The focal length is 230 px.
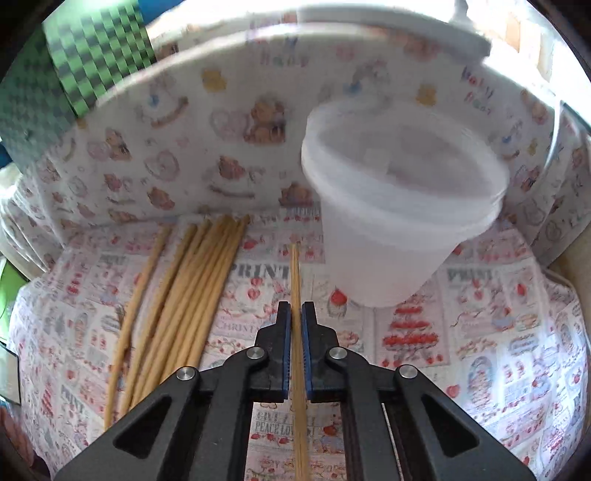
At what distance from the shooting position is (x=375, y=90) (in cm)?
10.7

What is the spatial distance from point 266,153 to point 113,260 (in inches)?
7.88

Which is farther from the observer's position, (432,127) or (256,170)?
(256,170)

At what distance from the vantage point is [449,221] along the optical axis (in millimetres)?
61

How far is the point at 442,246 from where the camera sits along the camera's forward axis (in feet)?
0.248

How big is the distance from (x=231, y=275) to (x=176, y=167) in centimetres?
10.1

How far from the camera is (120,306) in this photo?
15.8cm

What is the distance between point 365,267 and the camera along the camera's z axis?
4.30 inches

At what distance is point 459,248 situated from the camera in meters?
0.159

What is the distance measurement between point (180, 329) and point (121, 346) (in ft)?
0.210

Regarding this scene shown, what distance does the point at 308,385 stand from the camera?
0.065 m

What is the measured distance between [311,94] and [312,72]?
15 mm

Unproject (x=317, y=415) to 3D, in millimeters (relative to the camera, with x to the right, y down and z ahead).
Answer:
(13, 97, 106)

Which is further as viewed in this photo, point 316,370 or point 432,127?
point 432,127

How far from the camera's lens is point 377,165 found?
5.75 inches

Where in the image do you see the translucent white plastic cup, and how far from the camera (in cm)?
[399, 222], 6.7 cm

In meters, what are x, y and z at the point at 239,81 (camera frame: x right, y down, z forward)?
(-0.034, -0.101, 0.106)

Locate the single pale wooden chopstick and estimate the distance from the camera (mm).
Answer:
(296, 273), 145 mm

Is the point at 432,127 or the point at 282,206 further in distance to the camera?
the point at 282,206
